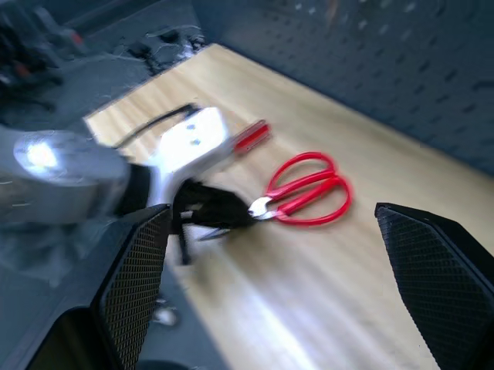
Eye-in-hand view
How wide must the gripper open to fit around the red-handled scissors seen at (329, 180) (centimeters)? About 8.8 cm.
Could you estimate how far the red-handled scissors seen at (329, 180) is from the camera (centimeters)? About 31.7 cm.
